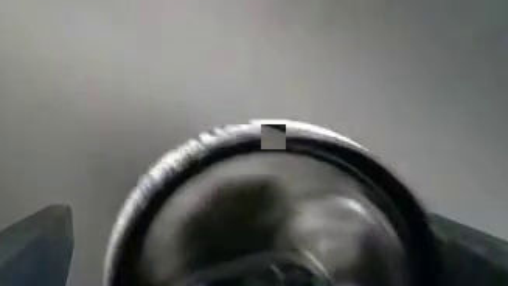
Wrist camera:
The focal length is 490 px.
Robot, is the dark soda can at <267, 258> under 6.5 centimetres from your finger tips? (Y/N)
Y

